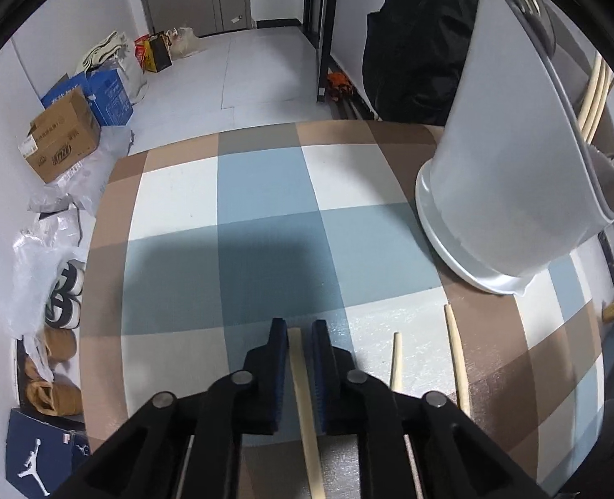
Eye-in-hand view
estimated depth of the spot at pixel (360, 118):
82.2 cm.
nearest to cam (the spot at pixel (170, 240)|the utensil holder at (501, 157)):
The utensil holder at (501, 157).
the spot at pixel (369, 97) z-depth:
46.5 cm.
distance the utensil holder at (501, 157) to the spot at pixel (225, 351):
15.3 cm.
the spot at pixel (469, 255) vs the spot at pixel (213, 213) farther:
The spot at pixel (213, 213).
viewer distance to the spot at pixel (225, 351):
11.5 cm.
Euclidean the spot at pixel (170, 240)–the spot at pixel (495, 360):
21.5 cm.
camera depth of the spot at pixel (495, 360):
11.6 cm.
